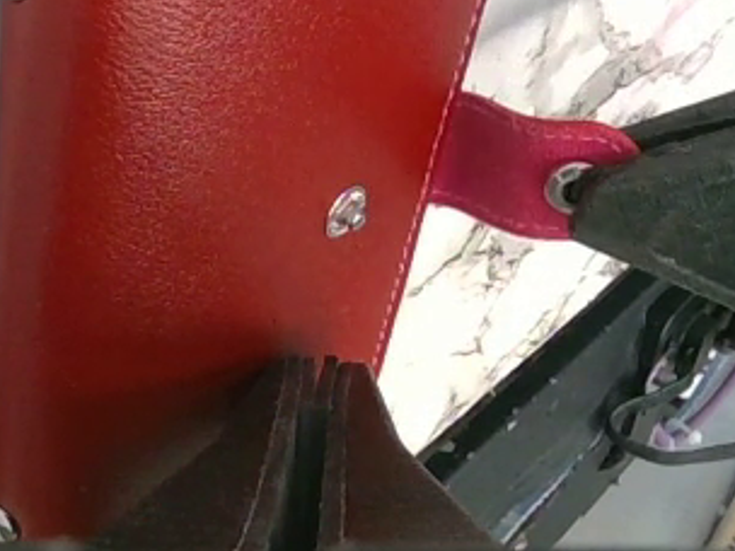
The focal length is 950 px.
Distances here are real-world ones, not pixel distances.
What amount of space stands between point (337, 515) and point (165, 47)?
0.157 feet

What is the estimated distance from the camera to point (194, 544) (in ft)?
0.253

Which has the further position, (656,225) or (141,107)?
(656,225)

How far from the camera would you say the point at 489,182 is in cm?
15.1

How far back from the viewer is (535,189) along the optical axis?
14.9 cm

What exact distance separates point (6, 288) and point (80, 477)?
0.028 meters

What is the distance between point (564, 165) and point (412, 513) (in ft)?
0.250

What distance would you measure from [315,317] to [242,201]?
0.109 ft

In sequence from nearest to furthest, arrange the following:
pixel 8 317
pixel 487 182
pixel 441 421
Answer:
1. pixel 8 317
2. pixel 487 182
3. pixel 441 421

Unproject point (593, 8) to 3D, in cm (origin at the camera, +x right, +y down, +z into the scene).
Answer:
(5.1, -6.0, 21.3)

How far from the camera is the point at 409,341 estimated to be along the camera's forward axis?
0.216m

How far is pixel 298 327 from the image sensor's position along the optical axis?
14.1 centimetres

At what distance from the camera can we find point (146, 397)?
0.121 metres

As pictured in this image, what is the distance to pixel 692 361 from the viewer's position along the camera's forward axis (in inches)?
16.29

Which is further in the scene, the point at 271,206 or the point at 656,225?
the point at 656,225

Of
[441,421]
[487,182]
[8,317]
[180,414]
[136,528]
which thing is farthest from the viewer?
[441,421]

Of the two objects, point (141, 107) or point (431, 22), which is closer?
point (141, 107)

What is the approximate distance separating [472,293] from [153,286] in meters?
0.131

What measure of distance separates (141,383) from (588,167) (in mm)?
74

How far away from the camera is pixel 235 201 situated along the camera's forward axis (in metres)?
0.113

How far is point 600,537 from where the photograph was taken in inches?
19.75

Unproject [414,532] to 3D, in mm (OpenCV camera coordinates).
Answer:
(4, 22, 81)

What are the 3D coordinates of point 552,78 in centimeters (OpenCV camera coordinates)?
(4.1, -4.4, 21.2)
